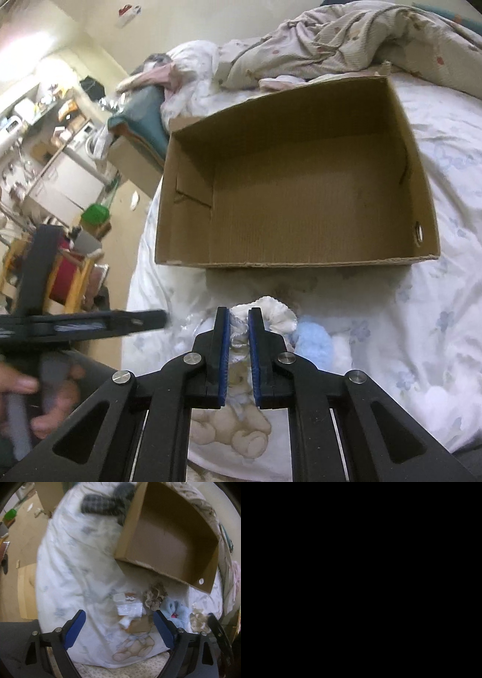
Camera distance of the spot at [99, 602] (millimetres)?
177 millimetres
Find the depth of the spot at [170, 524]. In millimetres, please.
200 millimetres
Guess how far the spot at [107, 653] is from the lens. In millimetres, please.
165 millimetres
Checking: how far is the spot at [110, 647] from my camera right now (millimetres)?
168 millimetres
